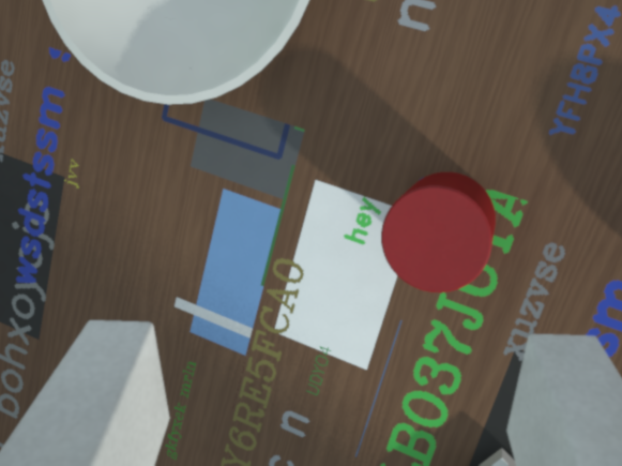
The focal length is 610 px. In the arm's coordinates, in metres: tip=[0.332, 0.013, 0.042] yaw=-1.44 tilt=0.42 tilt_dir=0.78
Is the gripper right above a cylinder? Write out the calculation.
Cylinder: at (439, 233)
Spot straight below the gripper: (431, 228)
Gap right in the image ~ 0.002 m
Gap up in the image ~ -0.001 m
Image right, in the arm's axes = (cos(yaw), sin(yaw)) = (cos(-1.44), sin(-1.44)) = (0.130, -0.991)
Image up, in the arm's axes = (-sin(yaw), cos(yaw)) = (0.991, 0.130)
Move = gap right * image right + gap up * image up = 0.002 * (0.130, -0.991) + (-0.001) * (0.991, 0.130) = (-0.001, -0.002) m
Target = tip + move = (0.332, 0.013) + (-0.001, -0.002) = (0.331, 0.011) m
Length of the move = sqrt((-0.001)**2 + (-0.002)**2) = 0.002 m
Lined up (within 0.02 m)? 0.002 < 0.02, so yes
